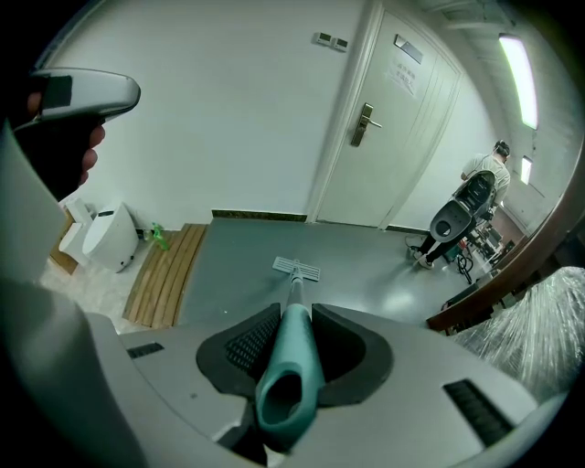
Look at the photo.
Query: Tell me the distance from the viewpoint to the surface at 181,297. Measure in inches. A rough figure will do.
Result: 33 inches
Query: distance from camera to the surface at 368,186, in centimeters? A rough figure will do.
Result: 133 centimeters
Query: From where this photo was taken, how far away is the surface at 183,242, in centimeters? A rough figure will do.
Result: 119 centimeters
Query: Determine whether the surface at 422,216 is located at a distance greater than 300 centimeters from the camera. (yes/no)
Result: no
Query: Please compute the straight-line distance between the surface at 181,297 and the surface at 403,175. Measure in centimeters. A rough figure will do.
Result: 243 centimeters
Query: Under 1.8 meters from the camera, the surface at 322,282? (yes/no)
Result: yes
